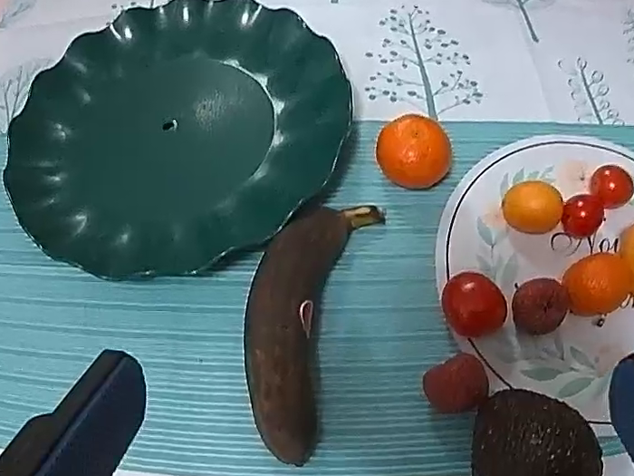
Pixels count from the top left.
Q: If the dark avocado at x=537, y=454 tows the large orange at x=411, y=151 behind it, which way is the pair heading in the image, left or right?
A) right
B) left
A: A) right
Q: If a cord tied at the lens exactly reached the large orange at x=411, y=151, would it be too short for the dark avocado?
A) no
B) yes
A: A) no
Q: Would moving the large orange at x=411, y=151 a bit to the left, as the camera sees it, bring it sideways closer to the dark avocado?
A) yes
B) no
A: B) no
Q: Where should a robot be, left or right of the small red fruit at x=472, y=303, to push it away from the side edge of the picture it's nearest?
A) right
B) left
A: A) right
